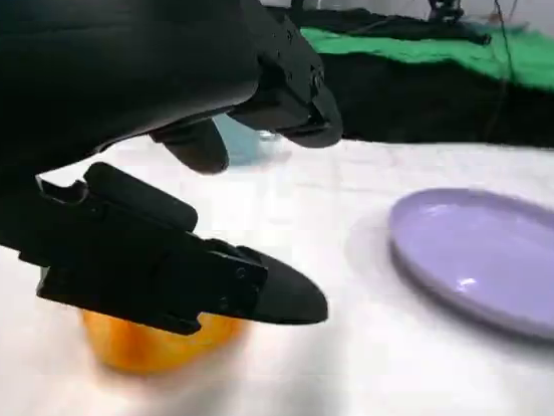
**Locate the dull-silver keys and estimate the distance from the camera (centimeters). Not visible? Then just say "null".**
null

